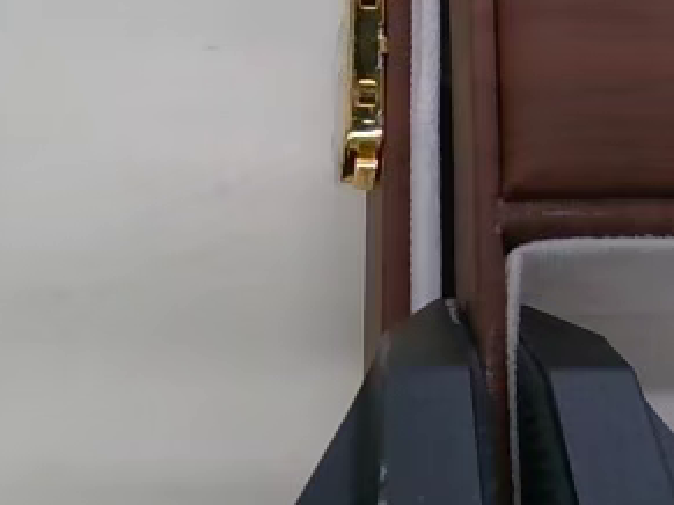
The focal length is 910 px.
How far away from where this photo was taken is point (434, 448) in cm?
6.6

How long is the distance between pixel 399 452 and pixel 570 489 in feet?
0.042

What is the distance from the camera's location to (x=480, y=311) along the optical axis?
0.081 metres

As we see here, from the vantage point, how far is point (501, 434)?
7.5 cm

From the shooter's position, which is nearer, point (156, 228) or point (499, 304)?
point (499, 304)

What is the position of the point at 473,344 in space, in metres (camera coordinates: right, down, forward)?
(0.012, 0.008, 0.079)

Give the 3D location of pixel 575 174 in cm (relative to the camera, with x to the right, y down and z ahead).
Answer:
(2.4, -0.8, 8.9)

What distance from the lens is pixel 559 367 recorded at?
75 millimetres

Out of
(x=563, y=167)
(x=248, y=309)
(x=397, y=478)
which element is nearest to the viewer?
(x=397, y=478)

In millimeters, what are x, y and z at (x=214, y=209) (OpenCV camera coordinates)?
(-23, -8, 175)

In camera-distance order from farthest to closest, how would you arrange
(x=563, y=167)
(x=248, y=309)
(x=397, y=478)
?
(x=248, y=309)
(x=563, y=167)
(x=397, y=478)

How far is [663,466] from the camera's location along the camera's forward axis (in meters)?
0.066

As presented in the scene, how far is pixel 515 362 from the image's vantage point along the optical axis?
0.257 ft

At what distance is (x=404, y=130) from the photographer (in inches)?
3.98

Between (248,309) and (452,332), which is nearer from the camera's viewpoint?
(452,332)

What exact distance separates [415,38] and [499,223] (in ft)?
0.093

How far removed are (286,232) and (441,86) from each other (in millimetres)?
78

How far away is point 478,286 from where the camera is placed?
8.2 cm

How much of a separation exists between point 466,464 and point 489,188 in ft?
0.101

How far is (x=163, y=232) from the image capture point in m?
0.173

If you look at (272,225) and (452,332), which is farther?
(272,225)
